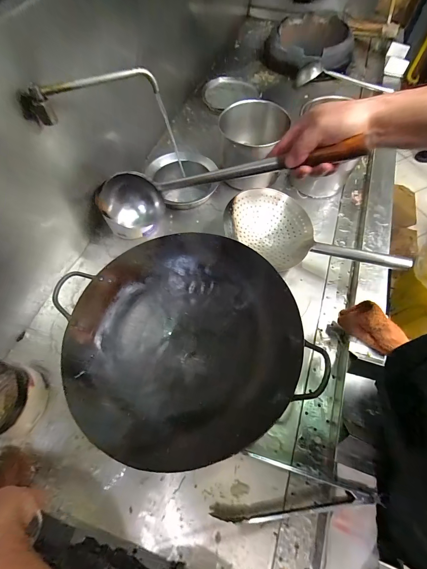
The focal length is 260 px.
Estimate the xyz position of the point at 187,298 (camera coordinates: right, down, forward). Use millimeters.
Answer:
(-63, 33, 631)

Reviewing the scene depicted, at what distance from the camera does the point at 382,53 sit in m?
1.478

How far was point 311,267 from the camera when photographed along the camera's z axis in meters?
0.773

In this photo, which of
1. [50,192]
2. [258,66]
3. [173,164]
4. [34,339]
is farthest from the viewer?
[258,66]

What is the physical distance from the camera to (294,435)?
57.6cm

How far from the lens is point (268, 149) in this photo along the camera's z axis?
76.2cm

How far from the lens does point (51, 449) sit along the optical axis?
0.562m

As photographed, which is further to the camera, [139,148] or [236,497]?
[139,148]

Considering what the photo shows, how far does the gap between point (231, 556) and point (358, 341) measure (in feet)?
1.673

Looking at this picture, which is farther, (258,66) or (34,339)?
(258,66)

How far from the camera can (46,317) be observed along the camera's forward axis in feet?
2.345

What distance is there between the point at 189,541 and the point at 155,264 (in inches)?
21.85

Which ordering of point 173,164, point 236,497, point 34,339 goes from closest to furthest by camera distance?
1. point 236,497
2. point 34,339
3. point 173,164

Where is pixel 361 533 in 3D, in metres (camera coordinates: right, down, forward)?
(0.267, 0.449, 0.468)

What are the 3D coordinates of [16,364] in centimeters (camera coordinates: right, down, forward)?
(-47.5, 19.4, 62.8)

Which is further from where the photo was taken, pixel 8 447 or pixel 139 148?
pixel 139 148

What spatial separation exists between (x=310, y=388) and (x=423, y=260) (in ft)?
3.302

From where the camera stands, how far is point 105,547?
481 millimetres

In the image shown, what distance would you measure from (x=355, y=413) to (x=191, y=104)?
4.213 ft

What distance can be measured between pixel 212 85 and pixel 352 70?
2.628 feet

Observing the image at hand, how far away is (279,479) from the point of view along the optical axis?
533 mm

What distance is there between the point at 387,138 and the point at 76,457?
0.796 meters

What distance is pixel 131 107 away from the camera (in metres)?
0.874
